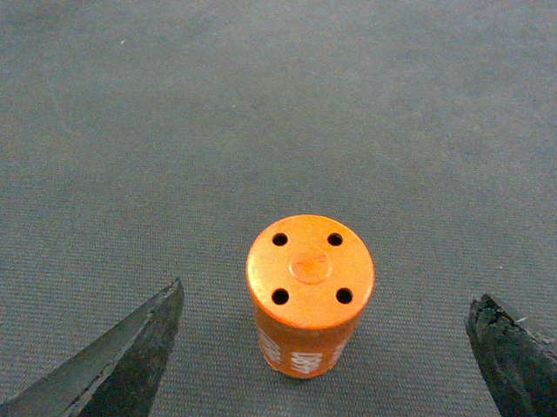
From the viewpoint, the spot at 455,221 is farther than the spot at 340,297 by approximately 0.118 m.
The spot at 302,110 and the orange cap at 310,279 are 0.230 m apart.
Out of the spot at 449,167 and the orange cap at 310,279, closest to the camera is the orange cap at 310,279.
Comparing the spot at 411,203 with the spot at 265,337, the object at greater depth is the spot at 411,203.
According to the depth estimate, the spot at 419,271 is 0.211 m from the camera.
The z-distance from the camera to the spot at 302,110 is 0.315 m.
